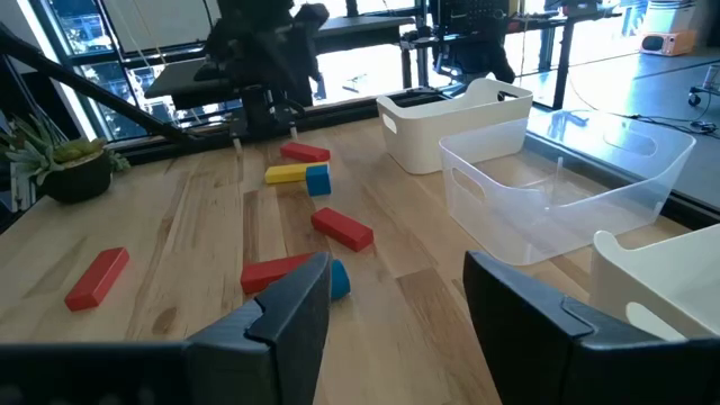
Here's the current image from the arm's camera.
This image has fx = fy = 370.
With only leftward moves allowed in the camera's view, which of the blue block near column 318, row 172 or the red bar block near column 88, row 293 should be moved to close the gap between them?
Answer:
the blue block
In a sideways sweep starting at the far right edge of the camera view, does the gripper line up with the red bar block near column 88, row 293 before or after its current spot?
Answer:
after
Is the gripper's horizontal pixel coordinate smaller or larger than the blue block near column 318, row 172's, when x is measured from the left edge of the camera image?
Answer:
larger
